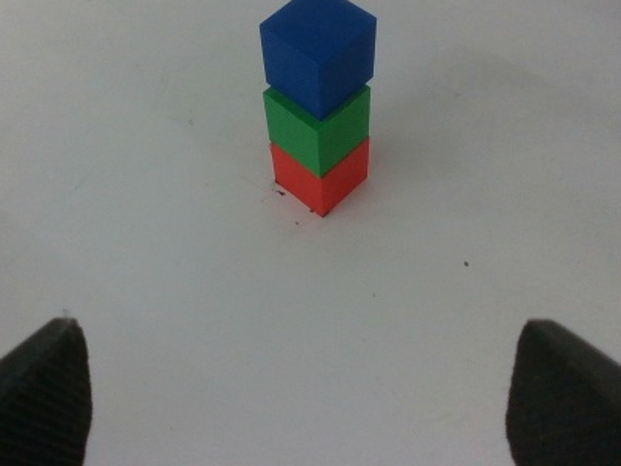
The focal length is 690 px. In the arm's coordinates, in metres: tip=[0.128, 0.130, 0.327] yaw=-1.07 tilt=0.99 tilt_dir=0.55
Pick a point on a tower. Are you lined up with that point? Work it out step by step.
Tower: pixel (317, 96)
Spot straight below the gripper: below the image
Gap right in the image ~ 0.011 m
Gap up in the image ~ 0.239 m
Image right, in the arm's axes = (cos(yaw), sin(yaw)) = (cos(-1.07), sin(-1.07)) = (0.480, -0.877)
Image up, in the arm's axes = (-sin(yaw), cos(yaw)) = (0.877, 0.480)
Move = gap right * image right + gap up * image up = 0.011 * (0.480, -0.877) + 0.239 * (0.877, 0.480) = (0.215, 0.105) m
Goal = tip + move = (0.128, 0.130) + (0.215, 0.105) = (0.343, 0.235) m
Length of the move = sqrt(0.215**2 + 0.105**2) = 0.239 m
Lined up (within 0.02 m)? 0.239 >= 0.02, so no
